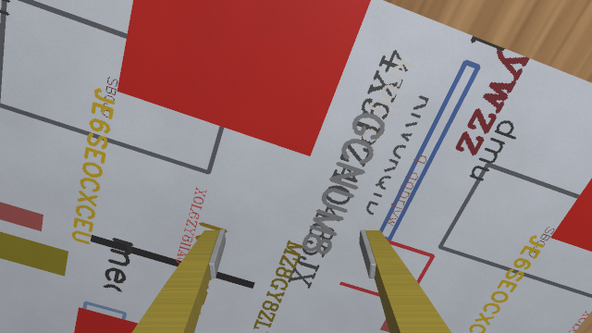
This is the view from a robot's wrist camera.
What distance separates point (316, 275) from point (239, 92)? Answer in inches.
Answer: 3.7 inches
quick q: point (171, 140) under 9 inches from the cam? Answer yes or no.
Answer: yes
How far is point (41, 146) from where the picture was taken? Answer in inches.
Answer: 6.1 inches
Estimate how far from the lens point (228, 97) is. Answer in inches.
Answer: 5.8 inches
